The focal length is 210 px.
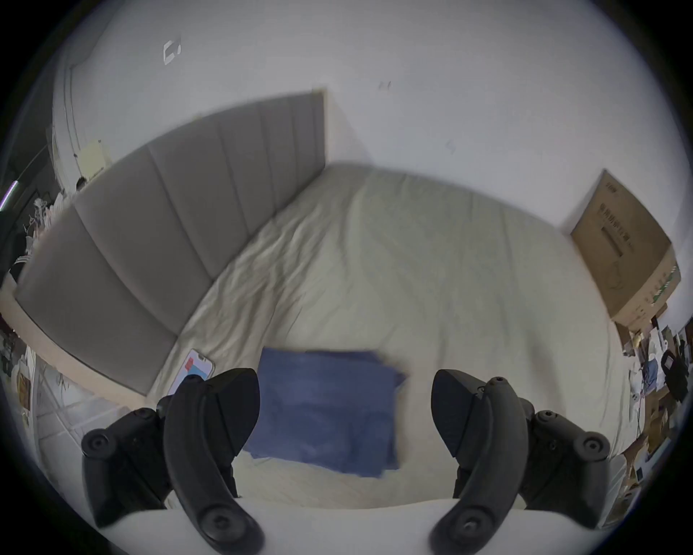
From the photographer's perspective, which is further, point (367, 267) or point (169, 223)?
point (367, 267)

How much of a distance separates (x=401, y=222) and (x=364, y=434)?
55.2cm

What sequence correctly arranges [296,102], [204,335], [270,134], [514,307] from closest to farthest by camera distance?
1. [204,335]
2. [514,307]
3. [270,134]
4. [296,102]

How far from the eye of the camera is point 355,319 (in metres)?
0.396

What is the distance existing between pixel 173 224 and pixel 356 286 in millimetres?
399

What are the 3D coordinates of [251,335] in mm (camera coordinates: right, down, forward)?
(-184, 111, 360)

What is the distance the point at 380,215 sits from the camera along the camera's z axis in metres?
0.615

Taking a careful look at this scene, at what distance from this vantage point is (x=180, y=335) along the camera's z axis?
1.113ft

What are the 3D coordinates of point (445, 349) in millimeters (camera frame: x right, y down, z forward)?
(193, 139, 355)

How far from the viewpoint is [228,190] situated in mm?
404

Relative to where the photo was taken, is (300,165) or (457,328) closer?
(457,328)

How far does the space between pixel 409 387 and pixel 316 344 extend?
18.4cm

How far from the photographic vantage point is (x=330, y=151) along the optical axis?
3.037 ft

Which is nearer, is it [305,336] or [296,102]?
[305,336]

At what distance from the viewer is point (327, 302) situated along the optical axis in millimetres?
417

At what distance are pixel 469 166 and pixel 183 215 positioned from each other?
1087mm

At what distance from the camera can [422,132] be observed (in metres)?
0.732

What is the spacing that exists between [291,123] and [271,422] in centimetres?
78.7

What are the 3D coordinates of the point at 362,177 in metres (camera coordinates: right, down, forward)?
(0.068, -0.430, 0.805)

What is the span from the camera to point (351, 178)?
0.794m

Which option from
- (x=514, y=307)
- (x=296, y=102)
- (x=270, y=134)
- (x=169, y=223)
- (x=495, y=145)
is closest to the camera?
(x=169, y=223)

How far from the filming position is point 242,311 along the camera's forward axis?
0.393 meters

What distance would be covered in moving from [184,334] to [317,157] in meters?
0.832
